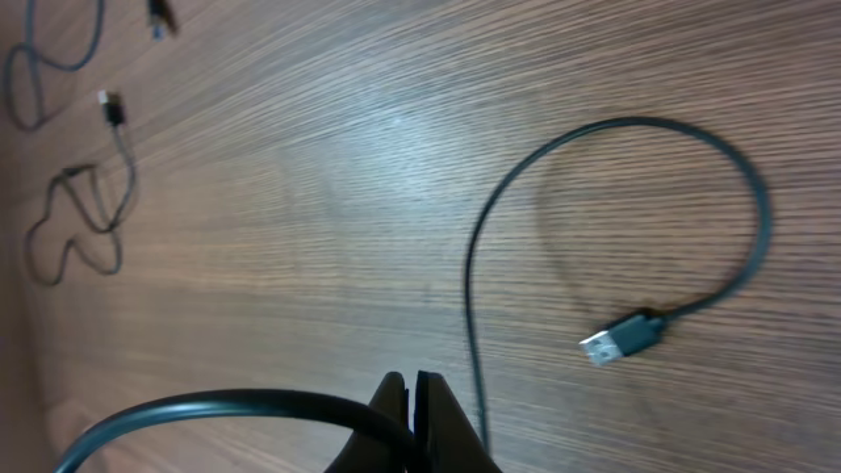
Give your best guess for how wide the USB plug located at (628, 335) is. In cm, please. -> 1.5 centimetres
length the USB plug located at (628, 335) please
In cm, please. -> 3.4 centimetres
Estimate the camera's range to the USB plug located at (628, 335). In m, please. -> 0.176 metres
